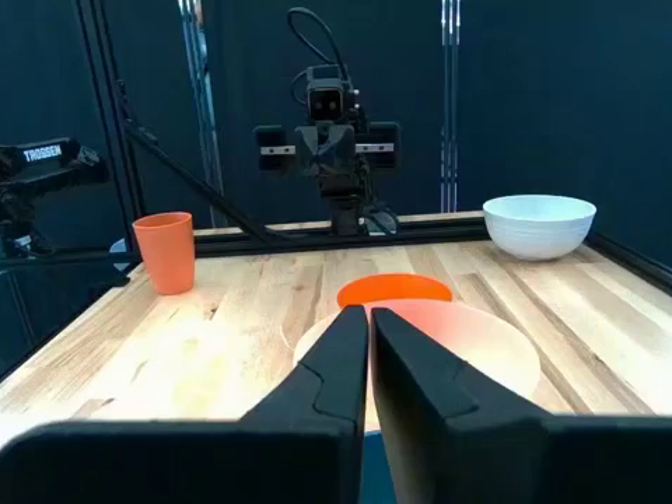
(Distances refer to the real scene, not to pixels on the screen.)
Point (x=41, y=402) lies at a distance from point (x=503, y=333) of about 41.3 cm.
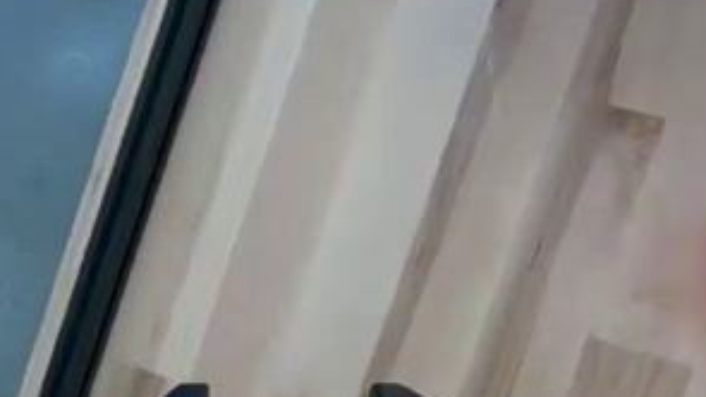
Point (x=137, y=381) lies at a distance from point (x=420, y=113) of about 20.4 cm.
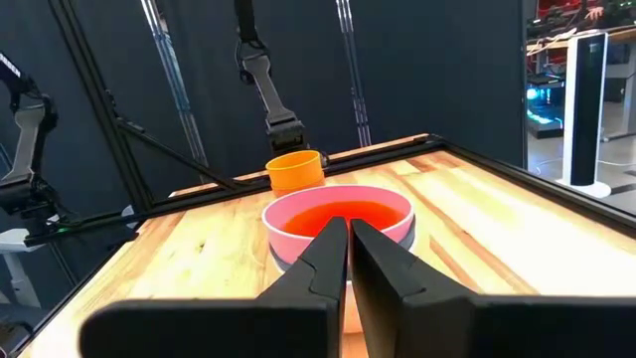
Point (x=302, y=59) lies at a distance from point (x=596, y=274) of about 115.8 cm.
